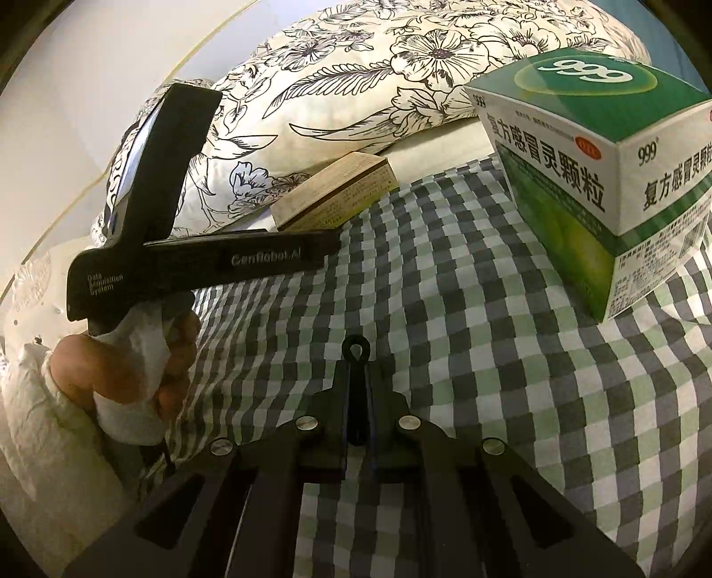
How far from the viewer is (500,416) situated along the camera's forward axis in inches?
3.04

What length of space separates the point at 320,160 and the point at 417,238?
157 millimetres

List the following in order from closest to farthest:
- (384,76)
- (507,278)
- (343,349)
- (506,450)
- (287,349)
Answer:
(506,450)
(507,278)
(343,349)
(287,349)
(384,76)

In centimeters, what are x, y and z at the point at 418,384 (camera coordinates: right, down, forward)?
(2.4, 3.3, 10.1)

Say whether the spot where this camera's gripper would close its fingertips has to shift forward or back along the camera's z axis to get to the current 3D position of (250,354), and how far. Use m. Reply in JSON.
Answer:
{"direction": "forward", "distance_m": 0.037}

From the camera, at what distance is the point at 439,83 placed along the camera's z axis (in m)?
0.186

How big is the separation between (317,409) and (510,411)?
0.066 meters

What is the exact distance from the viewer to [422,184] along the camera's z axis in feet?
0.604

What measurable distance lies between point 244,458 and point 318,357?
3.06 inches

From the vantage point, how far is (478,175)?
6.24 inches

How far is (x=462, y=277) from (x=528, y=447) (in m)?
0.080

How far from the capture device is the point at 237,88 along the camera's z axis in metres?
0.236

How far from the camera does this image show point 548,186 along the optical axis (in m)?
0.072

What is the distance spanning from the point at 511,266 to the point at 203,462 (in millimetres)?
137

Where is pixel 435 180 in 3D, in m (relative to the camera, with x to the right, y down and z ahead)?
(0.057, -0.084, 0.179)

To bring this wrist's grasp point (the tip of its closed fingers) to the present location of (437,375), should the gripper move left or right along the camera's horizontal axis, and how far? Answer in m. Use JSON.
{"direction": "right", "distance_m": 0.030}

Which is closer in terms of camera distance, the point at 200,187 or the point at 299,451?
the point at 299,451

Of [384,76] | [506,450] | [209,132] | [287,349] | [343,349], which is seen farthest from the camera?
[209,132]

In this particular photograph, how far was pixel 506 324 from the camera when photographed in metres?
0.096

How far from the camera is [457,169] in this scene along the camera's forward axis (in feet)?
0.577

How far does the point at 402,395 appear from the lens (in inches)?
3.69

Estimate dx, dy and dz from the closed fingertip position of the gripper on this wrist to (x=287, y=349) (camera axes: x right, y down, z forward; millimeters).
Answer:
(-40, -7, 23)

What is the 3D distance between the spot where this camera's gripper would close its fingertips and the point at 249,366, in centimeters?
7.4

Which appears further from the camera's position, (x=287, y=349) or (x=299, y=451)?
(x=287, y=349)

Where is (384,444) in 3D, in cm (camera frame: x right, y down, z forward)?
(0.8, 4.1, 6.9)

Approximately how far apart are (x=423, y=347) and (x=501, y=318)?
34 millimetres
